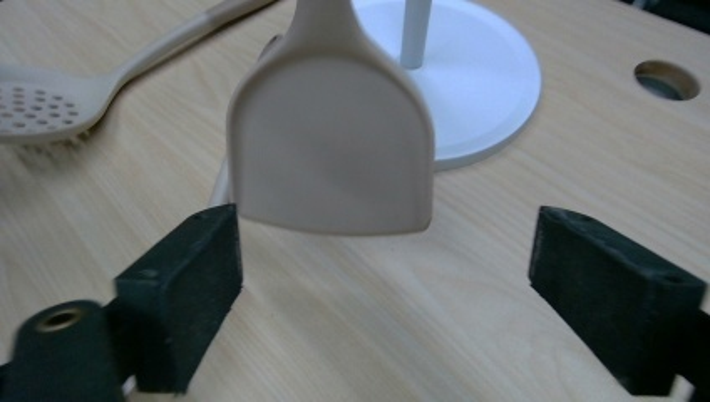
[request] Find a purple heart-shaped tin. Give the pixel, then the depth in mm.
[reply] I can't answer that: there isn't a purple heart-shaped tin in the photo.
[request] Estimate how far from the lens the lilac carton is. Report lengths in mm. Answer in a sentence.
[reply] This photo doesn't show any lilac carton.
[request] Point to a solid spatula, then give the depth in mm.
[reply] [332, 154], 163 mm
